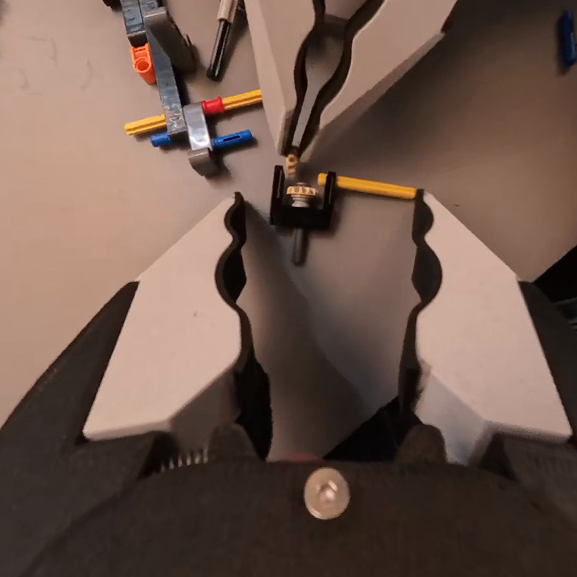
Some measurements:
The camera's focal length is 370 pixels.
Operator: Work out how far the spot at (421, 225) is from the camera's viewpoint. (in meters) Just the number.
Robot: 0.114
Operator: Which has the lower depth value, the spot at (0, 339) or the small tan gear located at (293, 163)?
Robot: small tan gear located at (293, 163)
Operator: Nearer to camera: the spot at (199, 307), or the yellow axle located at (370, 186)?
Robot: spot at (199, 307)
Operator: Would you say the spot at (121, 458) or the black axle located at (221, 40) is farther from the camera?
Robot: black axle located at (221, 40)
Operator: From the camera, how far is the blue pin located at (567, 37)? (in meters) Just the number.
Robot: 0.130
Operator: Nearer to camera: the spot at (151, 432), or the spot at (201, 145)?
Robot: spot at (151, 432)
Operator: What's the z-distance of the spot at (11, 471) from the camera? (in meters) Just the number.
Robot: 0.065
